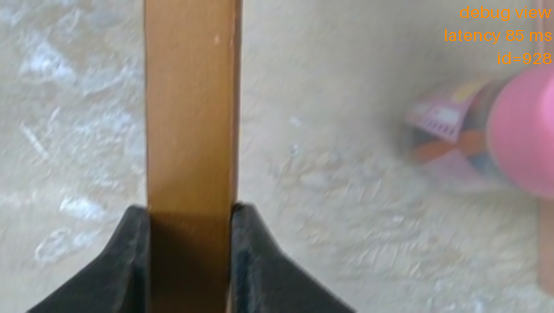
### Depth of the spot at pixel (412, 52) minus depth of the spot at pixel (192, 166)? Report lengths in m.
0.161 m

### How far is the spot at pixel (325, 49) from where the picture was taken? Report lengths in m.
0.279 m

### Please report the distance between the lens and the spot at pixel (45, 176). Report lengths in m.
0.264 m

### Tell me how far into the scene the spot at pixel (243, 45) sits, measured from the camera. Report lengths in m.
0.274 m

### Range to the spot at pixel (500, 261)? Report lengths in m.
0.291 m

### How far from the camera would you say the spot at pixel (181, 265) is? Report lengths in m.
0.126 m

